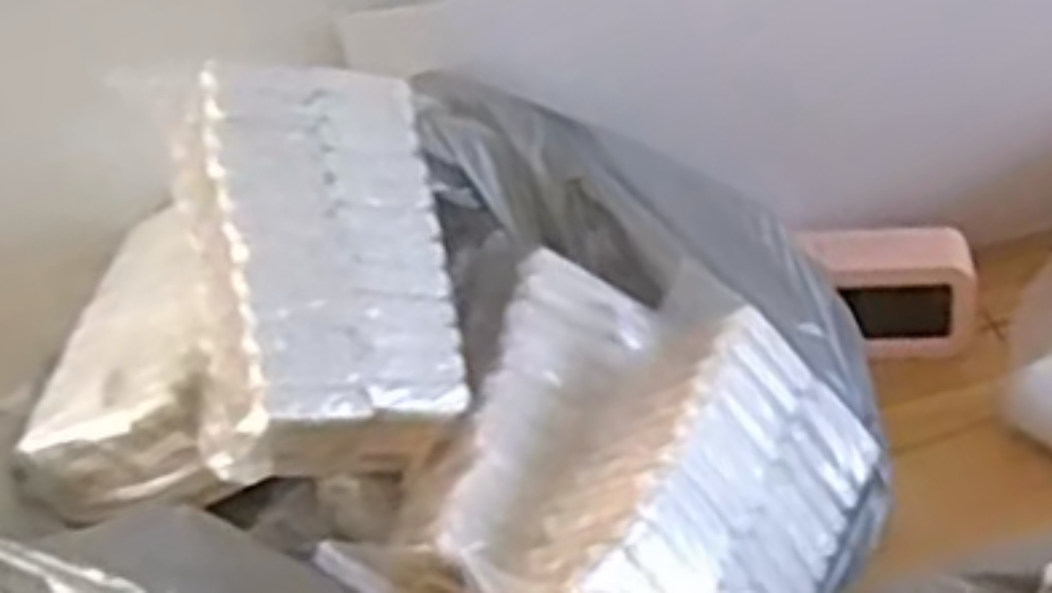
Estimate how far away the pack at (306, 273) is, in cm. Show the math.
Endpoints: (285, 67), (341, 474)
Physical size ≈ 20.9 cm
Size in the image = sqrt((341 - 285)^2 + (474 - 67)^2) = 411 px
Focal length ≈ 1510 px
Distance = focal length * physical size / size in the image = 1510 * 20.9 / 411 = 76.8 cm
